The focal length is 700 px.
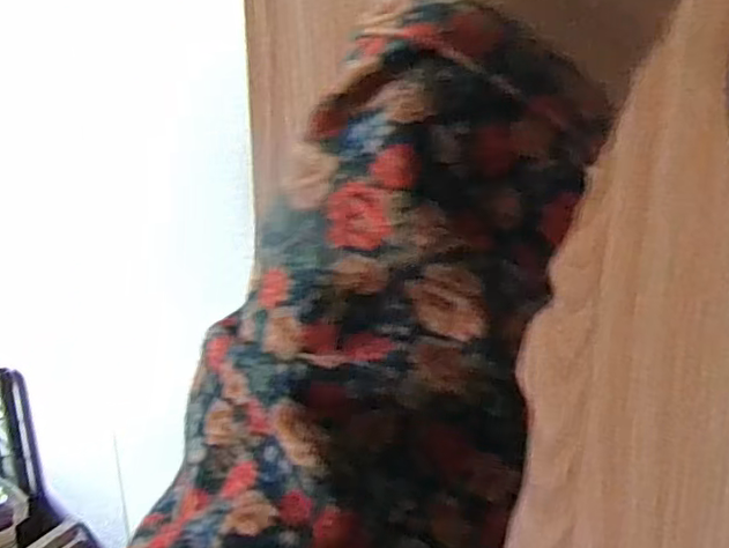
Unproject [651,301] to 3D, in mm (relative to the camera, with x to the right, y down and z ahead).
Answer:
(114, 10, 291)

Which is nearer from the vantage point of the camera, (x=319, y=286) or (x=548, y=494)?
(x=319, y=286)

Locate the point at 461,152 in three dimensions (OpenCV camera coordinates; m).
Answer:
(0.023, -0.029, 0.170)

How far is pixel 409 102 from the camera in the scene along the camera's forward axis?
0.17 metres

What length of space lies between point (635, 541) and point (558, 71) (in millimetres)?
242

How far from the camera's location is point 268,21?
337 mm

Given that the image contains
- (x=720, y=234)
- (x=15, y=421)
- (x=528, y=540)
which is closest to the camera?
(x=720, y=234)

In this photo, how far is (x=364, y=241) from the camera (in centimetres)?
17.1

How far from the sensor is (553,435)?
0.33 metres

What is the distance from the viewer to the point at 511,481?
180 mm

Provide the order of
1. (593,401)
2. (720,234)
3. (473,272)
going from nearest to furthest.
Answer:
(473,272) < (720,234) < (593,401)

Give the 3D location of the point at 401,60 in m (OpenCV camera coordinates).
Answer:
(0.009, -0.053, 0.172)

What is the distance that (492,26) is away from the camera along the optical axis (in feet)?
0.55

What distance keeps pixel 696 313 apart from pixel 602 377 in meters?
0.05

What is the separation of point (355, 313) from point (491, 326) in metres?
0.03

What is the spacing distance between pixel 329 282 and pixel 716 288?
176 millimetres

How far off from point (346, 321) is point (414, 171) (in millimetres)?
40

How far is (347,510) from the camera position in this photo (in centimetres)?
15.3

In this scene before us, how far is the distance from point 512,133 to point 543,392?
0.17 metres

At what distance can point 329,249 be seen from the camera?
174 mm

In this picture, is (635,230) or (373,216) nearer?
(373,216)

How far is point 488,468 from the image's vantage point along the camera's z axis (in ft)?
0.57

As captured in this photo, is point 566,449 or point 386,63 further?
point 566,449
